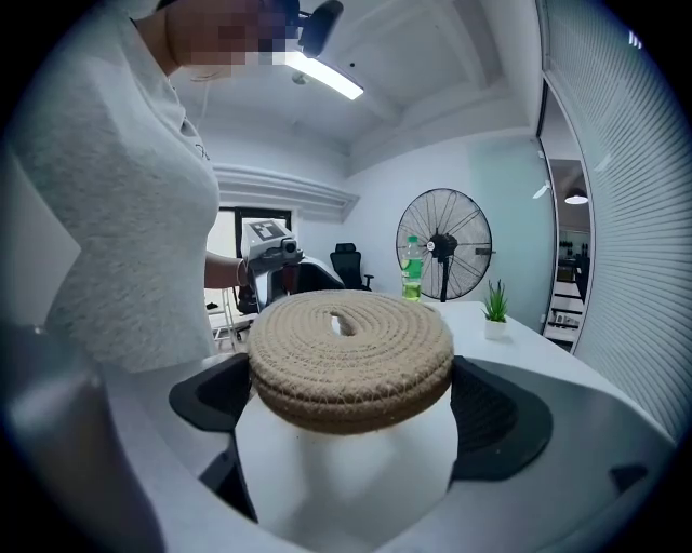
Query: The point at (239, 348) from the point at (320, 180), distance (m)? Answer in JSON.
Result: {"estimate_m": 2.96}
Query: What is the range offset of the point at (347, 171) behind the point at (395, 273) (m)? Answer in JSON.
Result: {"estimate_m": 0.52}
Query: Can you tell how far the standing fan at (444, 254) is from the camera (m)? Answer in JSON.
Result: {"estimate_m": 1.09}
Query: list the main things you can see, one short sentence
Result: There's a coiled woven item, a bottle, a potted plant, a large fan, an office chair, a white table and a person holding a device.
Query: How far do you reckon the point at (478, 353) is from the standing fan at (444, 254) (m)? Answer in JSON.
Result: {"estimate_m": 1.01}
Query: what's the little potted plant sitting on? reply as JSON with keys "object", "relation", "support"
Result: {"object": "potted plant", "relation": "on", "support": "white table"}
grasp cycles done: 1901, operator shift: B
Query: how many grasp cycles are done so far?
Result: 1901 cycles
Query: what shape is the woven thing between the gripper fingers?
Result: round, flat coil
